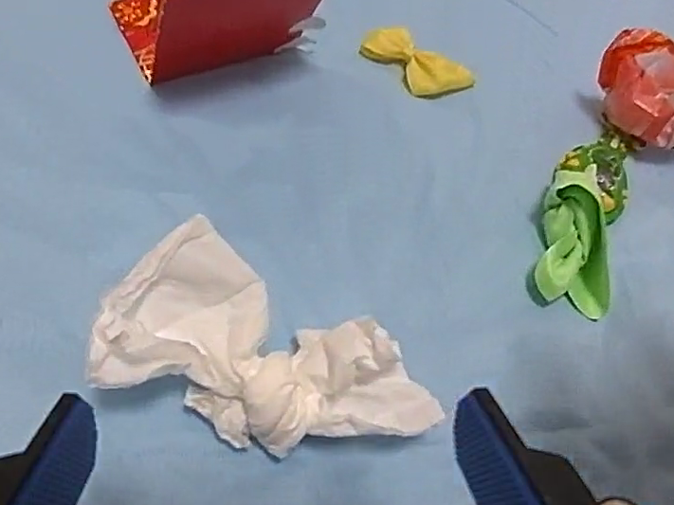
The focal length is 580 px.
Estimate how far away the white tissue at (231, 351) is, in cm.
20.2
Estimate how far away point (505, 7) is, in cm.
37.9
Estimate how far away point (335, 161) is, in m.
0.285
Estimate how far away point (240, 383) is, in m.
0.198
